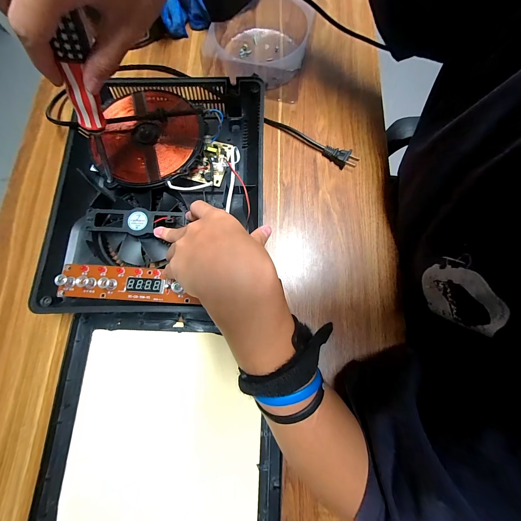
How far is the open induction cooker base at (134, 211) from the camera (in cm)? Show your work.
Edges: (147, 77), (147, 312)
Actual span ≈ 32.7 cm
Span in the image = 312 − 77 = 235 px
Focal length ≈ 230 px
Depth = focal length × actual span ÷ span in the image = 230 × 32.7 ÷ 235 = 32.0 cm
